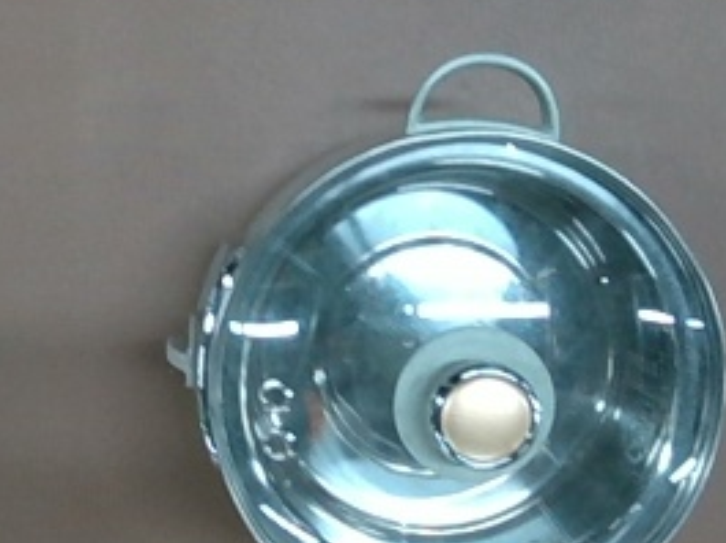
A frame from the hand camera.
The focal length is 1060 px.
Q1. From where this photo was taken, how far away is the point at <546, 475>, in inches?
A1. The estimated depth of the point at <546, 475> from the camera is 22.8 inches.

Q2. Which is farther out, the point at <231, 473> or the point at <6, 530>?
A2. Out of the point at <231, 473> and the point at <6, 530>, the one further from the camera is the point at <6, 530>.

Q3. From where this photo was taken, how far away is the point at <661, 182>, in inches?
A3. The camera sees the point at <661, 182> at a depth of 24.9 inches.

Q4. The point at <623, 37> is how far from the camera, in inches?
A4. The point at <623, 37> is at a depth of 24.6 inches.

